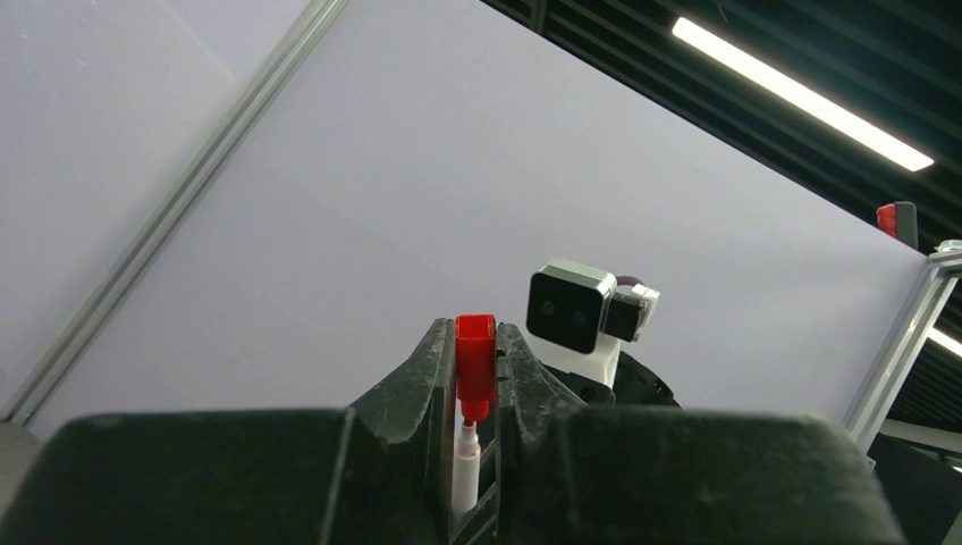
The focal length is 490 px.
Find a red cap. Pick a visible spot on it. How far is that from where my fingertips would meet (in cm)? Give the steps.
Where the fingertips would meet: at (472, 334), depth ≈ 14.9 cm
Red cap: at (472, 324), depth ≈ 14.5 cm
Ahead = object depth - fingertip depth = 14.5 - 14.9 = -0.4 cm
Right of the fingertips ≈ 0.0 cm
Down from the fingertips ≈ -0.4 cm
Straight-line distance = √(ahead² + right² + down²) = √((-0.4)² + 0.0² + (-0.4)²) = 0.6 cm
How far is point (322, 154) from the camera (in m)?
0.762
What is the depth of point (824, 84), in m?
2.068
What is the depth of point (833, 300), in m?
0.717
